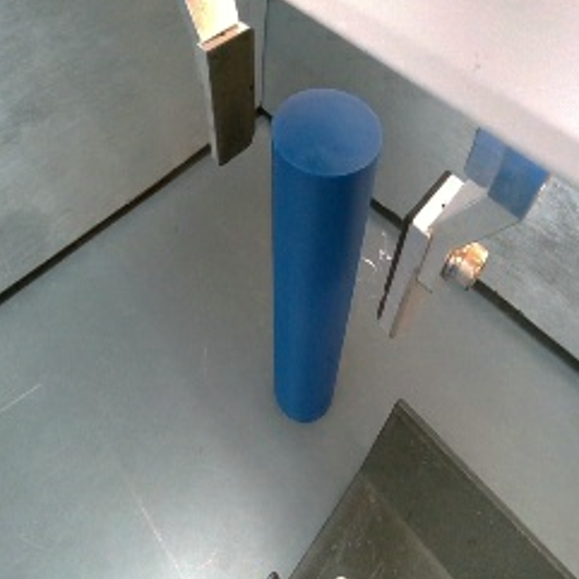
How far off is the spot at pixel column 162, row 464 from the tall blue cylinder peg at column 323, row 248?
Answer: 151 mm
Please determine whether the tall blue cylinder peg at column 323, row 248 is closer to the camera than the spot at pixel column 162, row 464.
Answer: yep
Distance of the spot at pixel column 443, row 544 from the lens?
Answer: 199 mm
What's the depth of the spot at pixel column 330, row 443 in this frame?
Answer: 236 mm
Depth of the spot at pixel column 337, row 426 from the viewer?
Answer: 242 mm
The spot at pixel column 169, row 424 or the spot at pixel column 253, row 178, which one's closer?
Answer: the spot at pixel column 169, row 424
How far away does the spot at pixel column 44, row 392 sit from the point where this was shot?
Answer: 247 mm
